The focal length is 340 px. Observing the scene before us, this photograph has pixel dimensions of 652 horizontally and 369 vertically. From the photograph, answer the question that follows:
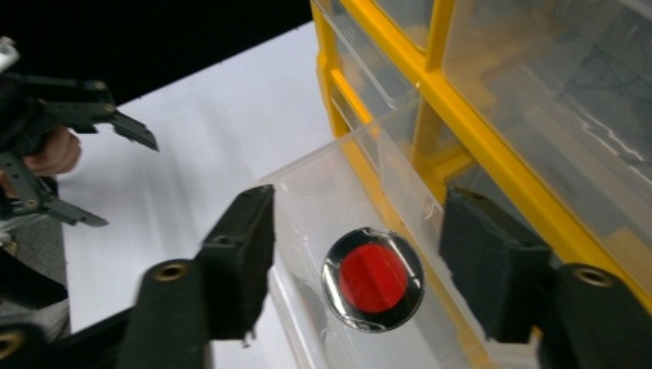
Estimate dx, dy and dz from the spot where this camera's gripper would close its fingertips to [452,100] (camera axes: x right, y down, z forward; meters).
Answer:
(0.046, -0.043, 0.032)

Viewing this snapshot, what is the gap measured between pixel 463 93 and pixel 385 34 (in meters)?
0.056

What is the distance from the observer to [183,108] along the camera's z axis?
46.0 centimetres

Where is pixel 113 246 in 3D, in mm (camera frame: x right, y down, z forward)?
(-241, 71, 377)

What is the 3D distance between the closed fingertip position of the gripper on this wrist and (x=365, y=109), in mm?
168

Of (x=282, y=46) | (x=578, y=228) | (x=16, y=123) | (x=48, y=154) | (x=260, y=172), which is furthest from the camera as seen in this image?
(x=282, y=46)

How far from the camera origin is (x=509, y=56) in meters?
0.113

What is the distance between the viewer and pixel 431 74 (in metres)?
0.152

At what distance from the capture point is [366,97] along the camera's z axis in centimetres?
25.7

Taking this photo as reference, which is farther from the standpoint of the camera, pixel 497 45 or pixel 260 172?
pixel 260 172

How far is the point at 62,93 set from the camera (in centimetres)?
27.3

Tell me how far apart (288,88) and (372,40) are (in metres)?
0.277

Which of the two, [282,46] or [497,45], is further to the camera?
[282,46]

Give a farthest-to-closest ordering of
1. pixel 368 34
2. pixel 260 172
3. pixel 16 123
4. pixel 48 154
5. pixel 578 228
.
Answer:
pixel 260 172 > pixel 48 154 > pixel 16 123 > pixel 368 34 > pixel 578 228

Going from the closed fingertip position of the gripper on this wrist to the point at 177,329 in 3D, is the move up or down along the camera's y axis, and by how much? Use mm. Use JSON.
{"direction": "down", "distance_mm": 17}

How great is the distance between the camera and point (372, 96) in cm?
24.5

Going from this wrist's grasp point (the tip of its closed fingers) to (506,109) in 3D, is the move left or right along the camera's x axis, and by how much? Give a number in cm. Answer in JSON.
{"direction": "right", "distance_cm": 5.8}

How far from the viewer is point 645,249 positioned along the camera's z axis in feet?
0.317

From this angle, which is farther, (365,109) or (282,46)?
(282,46)

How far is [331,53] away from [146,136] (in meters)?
0.174

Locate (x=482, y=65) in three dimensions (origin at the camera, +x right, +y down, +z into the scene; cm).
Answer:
(5.9, -4.5, 12.6)

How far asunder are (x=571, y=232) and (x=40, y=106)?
35.3 centimetres

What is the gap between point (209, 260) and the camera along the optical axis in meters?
0.071

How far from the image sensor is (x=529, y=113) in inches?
4.50

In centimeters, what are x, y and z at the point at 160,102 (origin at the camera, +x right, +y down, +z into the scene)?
(-23.3, -11.6, 47.1)

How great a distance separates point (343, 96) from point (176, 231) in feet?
0.792

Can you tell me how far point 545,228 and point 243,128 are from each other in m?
0.371
